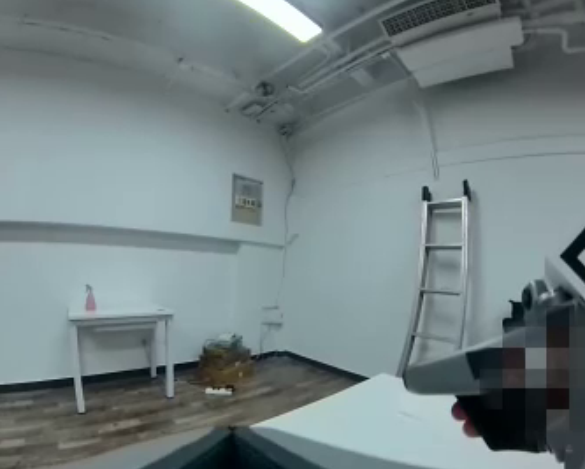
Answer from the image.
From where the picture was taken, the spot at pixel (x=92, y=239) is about 172 cm away.
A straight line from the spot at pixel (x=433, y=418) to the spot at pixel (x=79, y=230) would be 232 cm long.
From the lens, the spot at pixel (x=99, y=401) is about 131 cm away.
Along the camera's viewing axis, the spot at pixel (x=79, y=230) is 166 cm out.
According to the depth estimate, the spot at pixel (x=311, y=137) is 312 cm from the camera.
